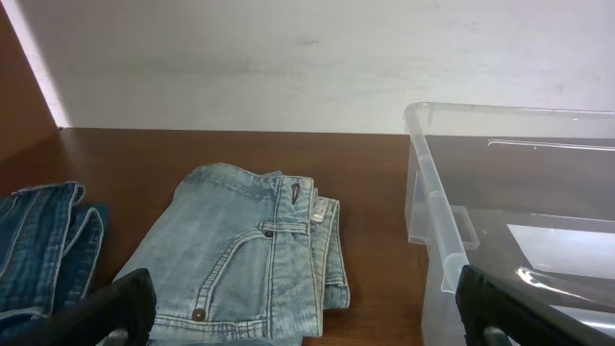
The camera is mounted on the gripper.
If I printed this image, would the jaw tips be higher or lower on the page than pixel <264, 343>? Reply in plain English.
In the image, the jaw tips appear higher than pixel <264, 343>.
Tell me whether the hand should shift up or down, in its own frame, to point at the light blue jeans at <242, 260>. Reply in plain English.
Shift down.
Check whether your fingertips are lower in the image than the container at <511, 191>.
Yes.
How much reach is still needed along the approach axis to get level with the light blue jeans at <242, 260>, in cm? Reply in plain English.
Roughly 15.2 cm.
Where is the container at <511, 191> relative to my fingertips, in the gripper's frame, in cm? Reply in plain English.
Move the gripper 25.1 cm right, 11.6 cm down and 26.4 cm forward.
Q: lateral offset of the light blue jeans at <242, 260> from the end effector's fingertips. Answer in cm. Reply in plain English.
Should be 6.0 cm left.
